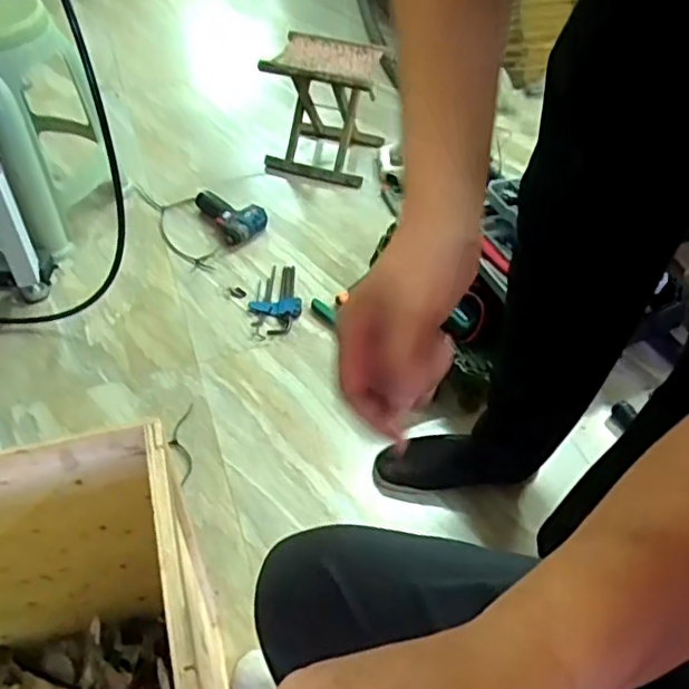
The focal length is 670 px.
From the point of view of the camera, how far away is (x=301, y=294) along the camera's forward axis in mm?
1501

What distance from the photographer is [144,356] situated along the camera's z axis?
1370 mm

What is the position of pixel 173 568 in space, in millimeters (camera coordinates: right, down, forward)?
(-138, 181, 541)

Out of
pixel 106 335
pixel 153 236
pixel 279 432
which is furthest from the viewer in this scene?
pixel 153 236

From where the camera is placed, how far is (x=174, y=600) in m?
0.522

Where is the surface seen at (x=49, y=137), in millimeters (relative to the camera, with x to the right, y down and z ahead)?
(-842, -590, 1910)

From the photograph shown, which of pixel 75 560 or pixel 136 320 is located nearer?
pixel 75 560

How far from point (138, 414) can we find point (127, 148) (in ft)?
3.383

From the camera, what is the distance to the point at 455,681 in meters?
0.181

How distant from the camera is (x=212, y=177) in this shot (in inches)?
73.53

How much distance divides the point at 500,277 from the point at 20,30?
3.678ft

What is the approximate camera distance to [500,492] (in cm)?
112.0

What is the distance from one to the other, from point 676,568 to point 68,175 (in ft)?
6.625

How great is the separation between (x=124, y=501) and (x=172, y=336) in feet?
2.397

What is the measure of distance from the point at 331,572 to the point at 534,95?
210.4 centimetres

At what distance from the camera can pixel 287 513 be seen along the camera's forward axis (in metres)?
1.110

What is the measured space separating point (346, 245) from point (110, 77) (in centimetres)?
132.3

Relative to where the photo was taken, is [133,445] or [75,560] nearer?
[133,445]

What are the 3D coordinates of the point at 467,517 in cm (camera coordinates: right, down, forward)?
(20.2, 28.5, 110.0)

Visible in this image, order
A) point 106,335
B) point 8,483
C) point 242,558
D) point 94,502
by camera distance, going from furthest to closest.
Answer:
point 106,335 > point 242,558 > point 94,502 > point 8,483

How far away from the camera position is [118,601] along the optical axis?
863mm

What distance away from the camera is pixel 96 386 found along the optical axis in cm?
131.0

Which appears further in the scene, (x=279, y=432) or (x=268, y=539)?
(x=279, y=432)
